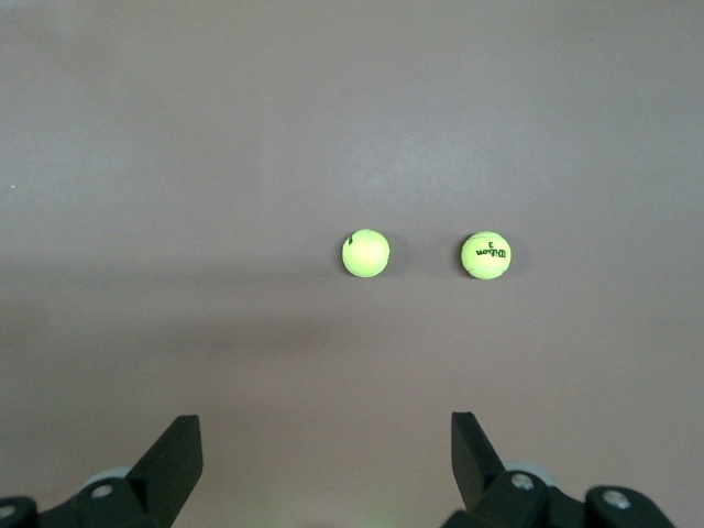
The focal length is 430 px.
The ball @ (365, 248) lies ahead of the gripper tips, along the gripper axis, by 42.2 centimeters.
Relative to the gripper, the ball @ (365, 248) is on the right.
